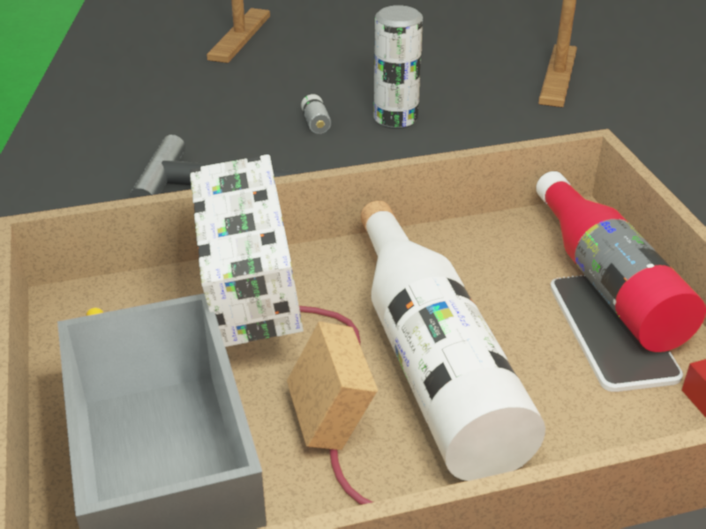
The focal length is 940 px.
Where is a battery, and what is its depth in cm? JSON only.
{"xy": [316, 114], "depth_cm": 108.6}
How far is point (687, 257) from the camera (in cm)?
83.6
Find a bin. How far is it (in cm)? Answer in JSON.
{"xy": [157, 421], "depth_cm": 73.2}
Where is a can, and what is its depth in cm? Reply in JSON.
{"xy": [397, 66], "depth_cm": 105.6}
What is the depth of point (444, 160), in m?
0.911
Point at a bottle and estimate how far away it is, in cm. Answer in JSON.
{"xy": [450, 356], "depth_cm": 68.9}
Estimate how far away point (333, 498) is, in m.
0.677
